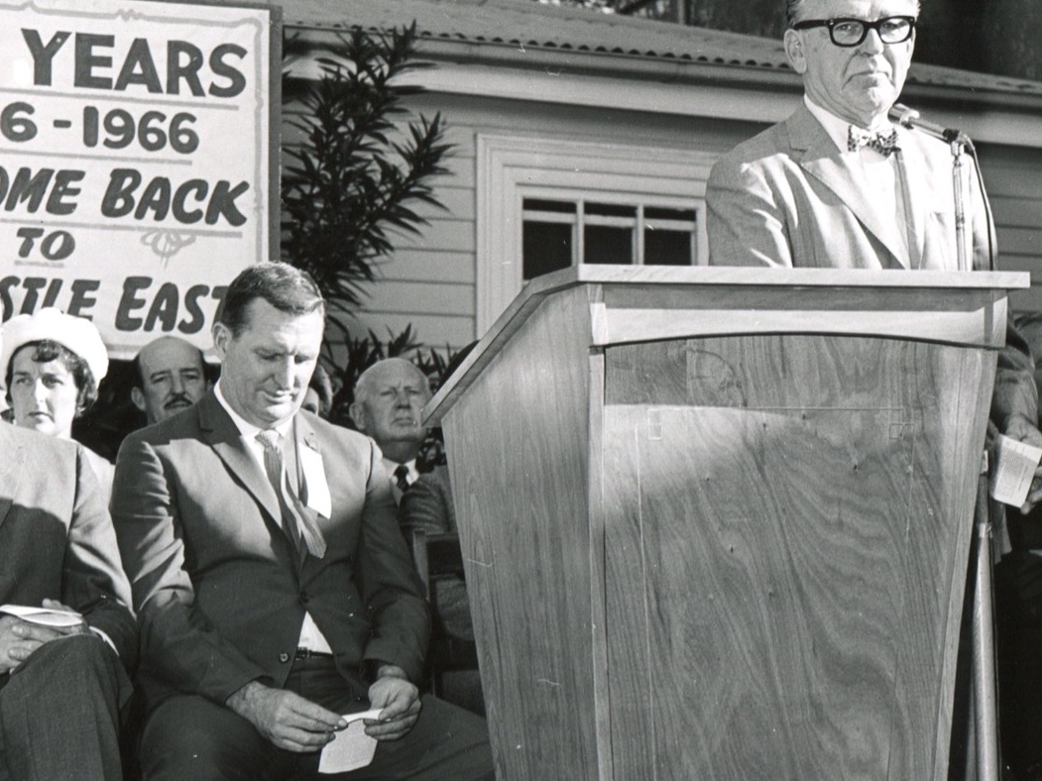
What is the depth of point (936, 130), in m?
3.289
